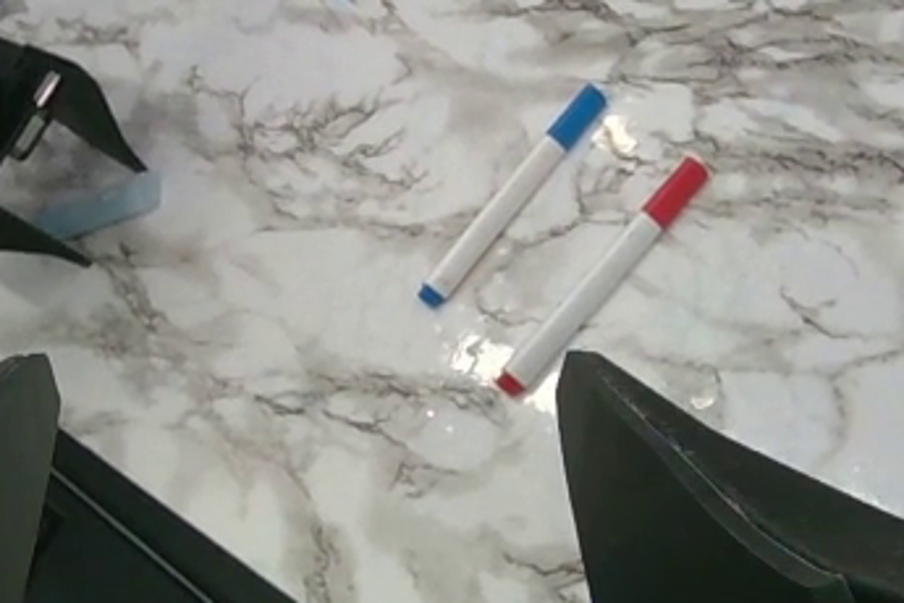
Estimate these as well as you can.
Compared with the blue cap at 585,108, the jaws are further to the left in the image.
Compared with the red-ended pen at 596,287, the jaws are further to the left in the image.
The vertical direction in the picture that takes the red-ended pen at 596,287 to the blue cap at 585,108 is up.
